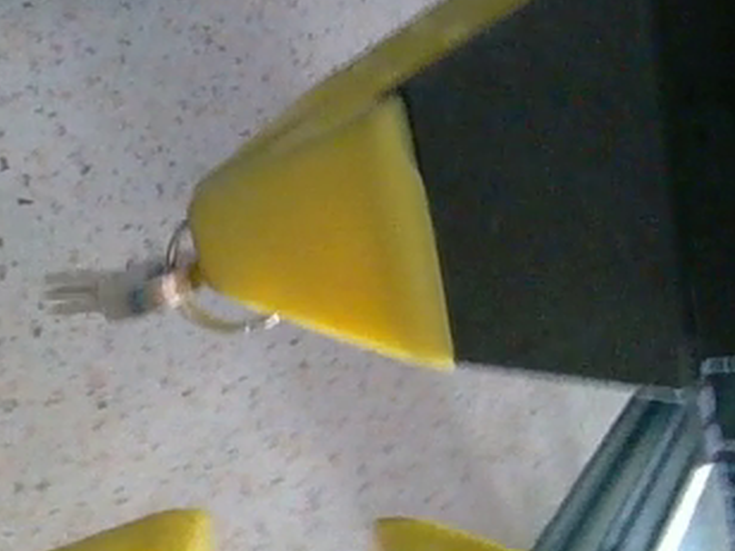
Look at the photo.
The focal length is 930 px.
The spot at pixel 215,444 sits 26.4cm from the camera.
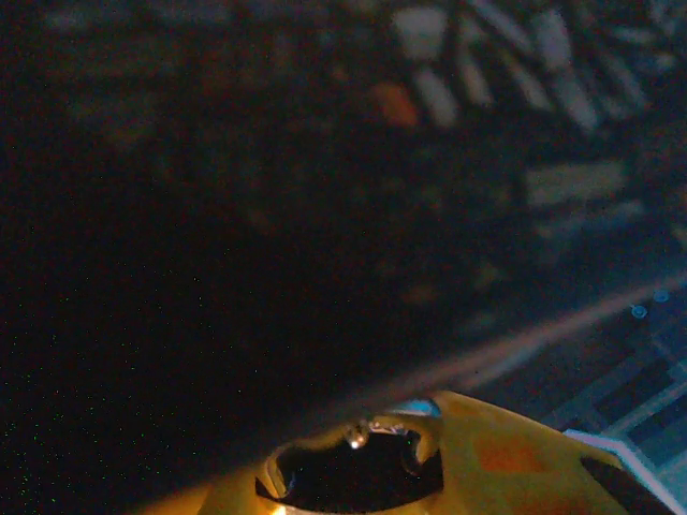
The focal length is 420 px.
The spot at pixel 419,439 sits 7.0cm from the camera.
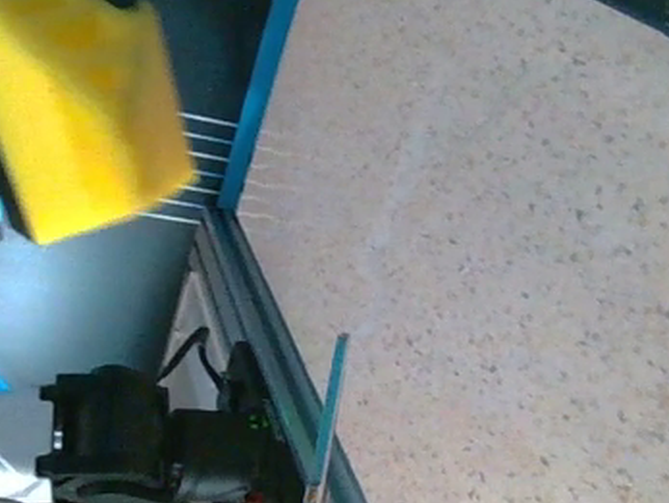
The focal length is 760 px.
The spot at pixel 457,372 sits 34.2cm from the camera.
